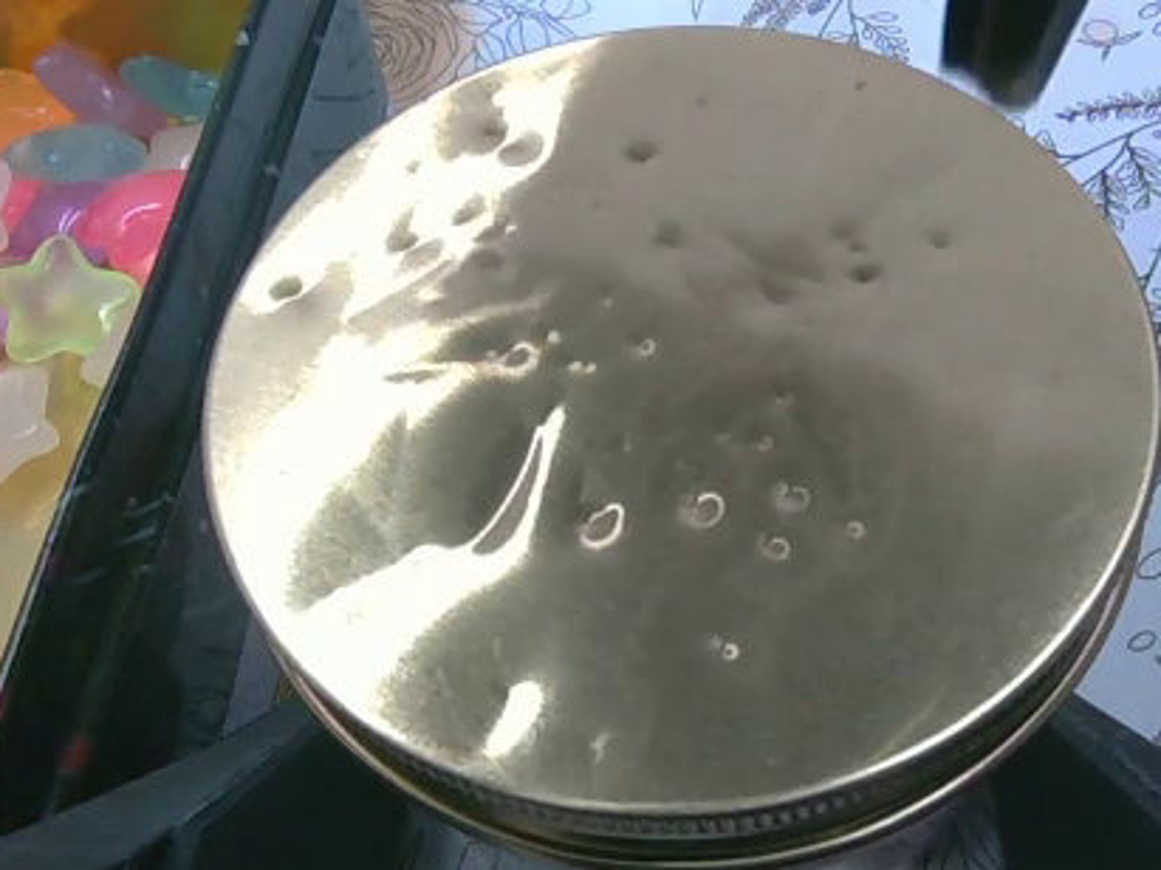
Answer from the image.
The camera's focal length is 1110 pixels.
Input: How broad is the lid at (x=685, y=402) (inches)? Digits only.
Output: 3.0
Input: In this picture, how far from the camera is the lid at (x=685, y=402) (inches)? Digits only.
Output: 3.6
